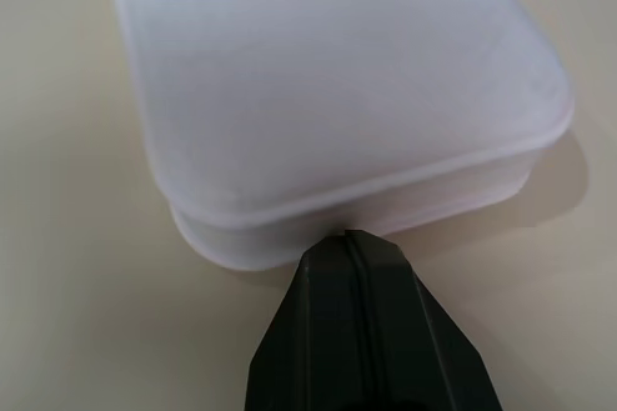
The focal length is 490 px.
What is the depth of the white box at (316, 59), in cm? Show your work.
Physical size: about 7.9 cm
Opposite edges: (138, 97), (524, 15)
Size in pixels = sqrt((524 - 138)^2 + (97 - 15)^2) = 395 px
Distance from the camera = focal length * physical size / size in pixels = 490 * 7.9 / 395 = 9.8 cm
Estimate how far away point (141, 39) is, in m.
0.09
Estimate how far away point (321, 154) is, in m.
0.08
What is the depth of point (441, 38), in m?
0.10
